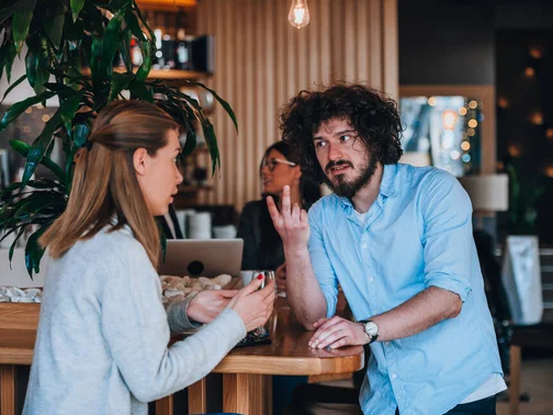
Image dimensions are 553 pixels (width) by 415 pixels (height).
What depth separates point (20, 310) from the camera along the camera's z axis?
7.40 feet

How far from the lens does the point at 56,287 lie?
1.64m

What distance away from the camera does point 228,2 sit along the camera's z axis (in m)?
6.33

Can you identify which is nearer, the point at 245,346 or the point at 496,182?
the point at 245,346

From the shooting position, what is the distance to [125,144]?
171cm

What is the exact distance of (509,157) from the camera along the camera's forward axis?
11.6 metres

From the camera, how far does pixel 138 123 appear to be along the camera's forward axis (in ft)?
5.67

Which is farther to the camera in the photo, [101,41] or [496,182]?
[496,182]

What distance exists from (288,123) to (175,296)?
69 cm

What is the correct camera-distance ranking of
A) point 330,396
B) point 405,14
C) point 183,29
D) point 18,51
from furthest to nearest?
point 405,14, point 183,29, point 330,396, point 18,51

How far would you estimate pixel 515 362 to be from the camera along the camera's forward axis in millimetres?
4576

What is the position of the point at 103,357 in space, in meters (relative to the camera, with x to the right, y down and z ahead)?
(-0.35, 0.30, 1.61)

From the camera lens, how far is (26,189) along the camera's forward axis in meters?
5.53

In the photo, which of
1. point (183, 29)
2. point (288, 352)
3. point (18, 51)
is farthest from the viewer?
point (183, 29)

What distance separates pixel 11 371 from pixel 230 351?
2.64 ft

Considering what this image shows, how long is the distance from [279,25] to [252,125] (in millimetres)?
801

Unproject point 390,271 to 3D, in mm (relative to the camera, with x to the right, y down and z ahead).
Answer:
(313, 177, 2202)

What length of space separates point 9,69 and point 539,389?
4358 mm

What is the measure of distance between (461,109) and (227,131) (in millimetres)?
4574

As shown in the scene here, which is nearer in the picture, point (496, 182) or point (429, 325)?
point (429, 325)

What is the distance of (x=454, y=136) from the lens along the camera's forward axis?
10.2 m

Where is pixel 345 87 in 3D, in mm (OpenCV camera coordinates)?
(208, -365, 2423)

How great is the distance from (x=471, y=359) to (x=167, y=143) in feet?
3.29
